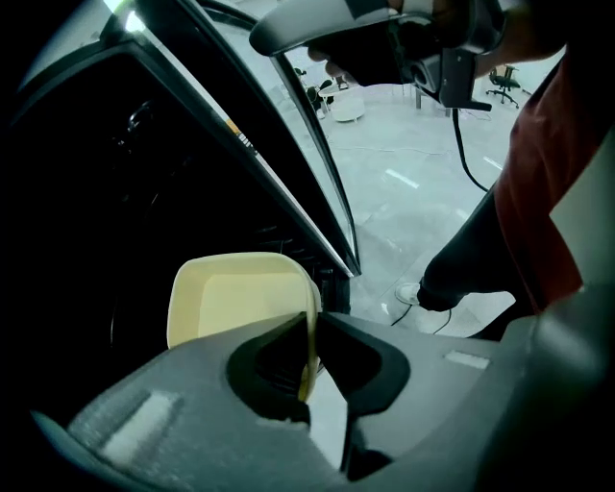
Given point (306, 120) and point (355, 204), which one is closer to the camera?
point (306, 120)

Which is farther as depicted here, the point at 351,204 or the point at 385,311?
the point at 351,204

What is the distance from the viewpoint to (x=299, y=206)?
26.9cm

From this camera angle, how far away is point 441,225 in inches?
28.99

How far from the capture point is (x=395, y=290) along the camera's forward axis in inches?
28.54

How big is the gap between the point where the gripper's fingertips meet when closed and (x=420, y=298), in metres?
0.742

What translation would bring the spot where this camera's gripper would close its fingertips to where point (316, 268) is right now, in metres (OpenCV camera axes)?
(0.024, 0.059, 0.506)

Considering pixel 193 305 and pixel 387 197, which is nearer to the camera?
pixel 193 305

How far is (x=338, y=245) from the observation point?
0.437 m

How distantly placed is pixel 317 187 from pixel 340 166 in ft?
4.056

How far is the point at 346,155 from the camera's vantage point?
4.292ft

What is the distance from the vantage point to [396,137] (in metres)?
1.168

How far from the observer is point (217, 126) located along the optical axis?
0.115 metres

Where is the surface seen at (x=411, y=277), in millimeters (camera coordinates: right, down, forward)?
(583, 198, 715)

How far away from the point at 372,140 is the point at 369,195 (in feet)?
2.561

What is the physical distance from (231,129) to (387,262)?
2.983ft

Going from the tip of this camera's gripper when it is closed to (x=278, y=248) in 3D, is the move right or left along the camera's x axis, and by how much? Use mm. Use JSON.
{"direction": "left", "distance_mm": 90}

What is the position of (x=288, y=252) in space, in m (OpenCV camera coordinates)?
(-0.061, 0.029, 0.429)

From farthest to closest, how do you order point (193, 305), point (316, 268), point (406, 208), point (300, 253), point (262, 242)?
point (406, 208), point (316, 268), point (300, 253), point (262, 242), point (193, 305)

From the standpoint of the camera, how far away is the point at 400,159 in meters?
1.046

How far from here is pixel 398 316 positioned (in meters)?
0.664

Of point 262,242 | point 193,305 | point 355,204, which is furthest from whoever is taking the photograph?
point 355,204

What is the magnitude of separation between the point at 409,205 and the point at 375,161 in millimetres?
543

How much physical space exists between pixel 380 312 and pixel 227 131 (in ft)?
3.007

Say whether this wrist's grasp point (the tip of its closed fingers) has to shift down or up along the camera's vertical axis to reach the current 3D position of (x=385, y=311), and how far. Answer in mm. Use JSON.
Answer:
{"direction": "down", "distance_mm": 329}

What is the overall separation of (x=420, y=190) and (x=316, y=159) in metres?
0.875

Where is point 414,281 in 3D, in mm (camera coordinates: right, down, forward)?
(595, 218, 700)
